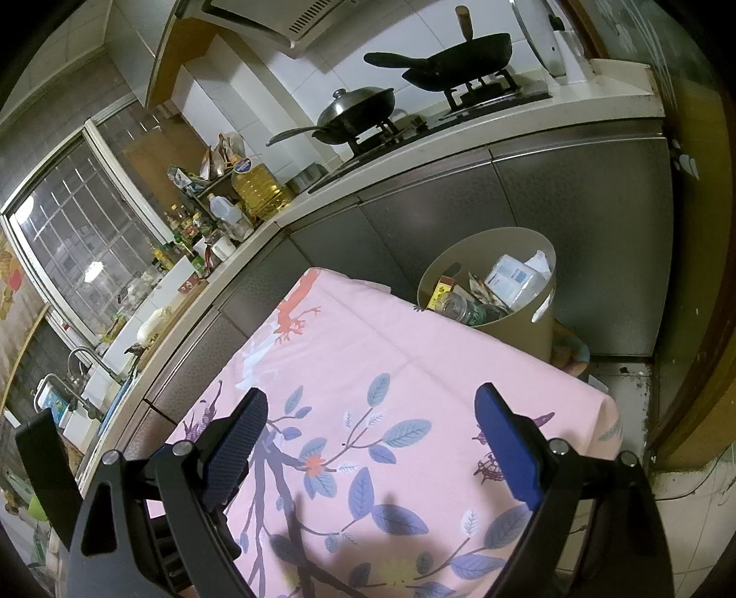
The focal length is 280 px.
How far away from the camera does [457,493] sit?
0.598ft

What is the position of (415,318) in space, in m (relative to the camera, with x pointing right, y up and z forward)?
(0.053, -0.006, 0.331)

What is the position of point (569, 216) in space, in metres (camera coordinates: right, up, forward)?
(0.393, 0.190, 0.434)

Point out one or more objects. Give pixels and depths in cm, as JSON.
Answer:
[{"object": "bin", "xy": [543, 322], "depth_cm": 32.2}]

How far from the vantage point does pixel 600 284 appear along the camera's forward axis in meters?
0.488

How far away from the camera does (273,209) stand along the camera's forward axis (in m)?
1.131

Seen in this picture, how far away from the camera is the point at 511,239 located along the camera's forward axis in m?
0.403

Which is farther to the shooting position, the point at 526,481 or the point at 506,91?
the point at 506,91

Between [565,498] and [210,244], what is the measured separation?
4.359 feet

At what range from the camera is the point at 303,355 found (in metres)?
0.424

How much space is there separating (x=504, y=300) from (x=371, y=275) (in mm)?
606

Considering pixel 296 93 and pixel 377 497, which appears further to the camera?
pixel 296 93

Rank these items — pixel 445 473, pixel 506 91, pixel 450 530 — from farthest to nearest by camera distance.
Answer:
pixel 506 91 → pixel 445 473 → pixel 450 530

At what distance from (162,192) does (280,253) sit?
87.4cm

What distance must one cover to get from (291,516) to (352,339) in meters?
0.240

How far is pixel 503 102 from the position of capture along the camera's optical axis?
416mm

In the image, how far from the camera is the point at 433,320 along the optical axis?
0.311 meters

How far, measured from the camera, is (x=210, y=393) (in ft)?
1.760
